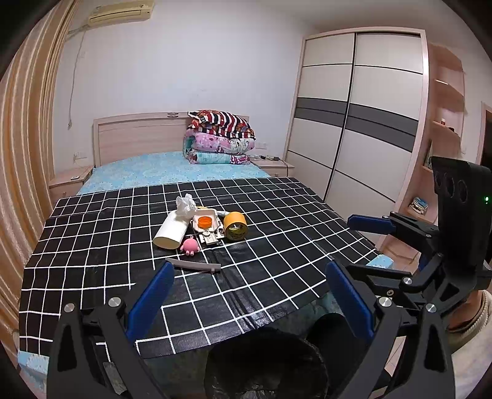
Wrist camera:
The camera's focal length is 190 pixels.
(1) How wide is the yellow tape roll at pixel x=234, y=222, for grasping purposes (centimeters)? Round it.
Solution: 4 cm
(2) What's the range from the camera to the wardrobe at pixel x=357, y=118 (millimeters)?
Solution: 1532 mm
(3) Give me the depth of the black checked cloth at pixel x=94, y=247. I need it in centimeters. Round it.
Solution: 28 cm
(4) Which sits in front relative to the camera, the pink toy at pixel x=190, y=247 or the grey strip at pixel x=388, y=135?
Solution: the pink toy
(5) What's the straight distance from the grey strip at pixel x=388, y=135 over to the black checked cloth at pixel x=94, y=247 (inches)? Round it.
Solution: 79 in
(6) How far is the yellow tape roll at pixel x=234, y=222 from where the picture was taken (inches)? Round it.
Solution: 14 in
